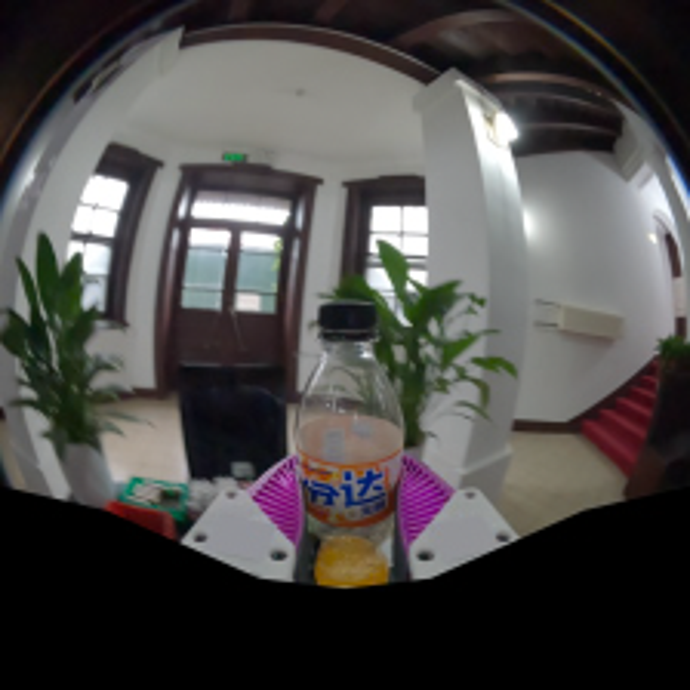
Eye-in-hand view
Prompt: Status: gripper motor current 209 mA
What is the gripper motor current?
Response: The gripper motor current is 209 mA.

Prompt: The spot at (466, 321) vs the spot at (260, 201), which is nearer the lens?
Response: spot at (466, 321)

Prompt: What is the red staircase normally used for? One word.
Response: Climbing

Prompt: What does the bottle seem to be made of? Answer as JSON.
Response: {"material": "clear plastic"}

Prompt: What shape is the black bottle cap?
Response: A short cylinder

